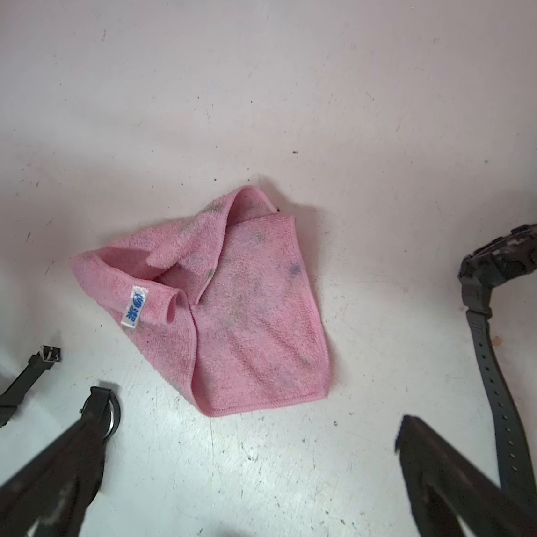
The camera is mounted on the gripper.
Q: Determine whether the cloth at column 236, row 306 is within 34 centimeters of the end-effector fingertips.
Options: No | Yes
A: Yes
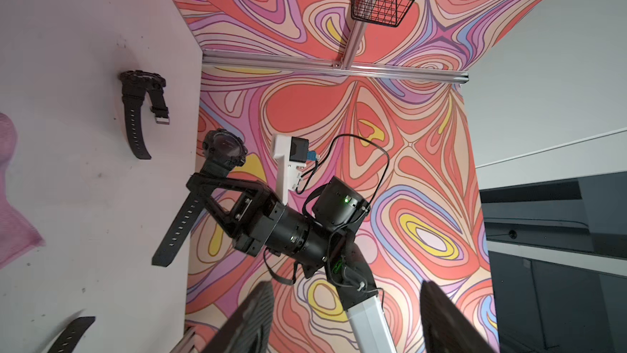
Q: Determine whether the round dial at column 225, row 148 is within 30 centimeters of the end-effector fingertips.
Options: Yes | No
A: Yes
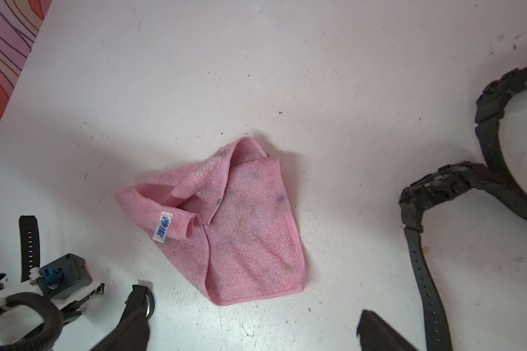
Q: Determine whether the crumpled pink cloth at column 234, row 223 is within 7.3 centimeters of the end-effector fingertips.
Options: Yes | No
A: No
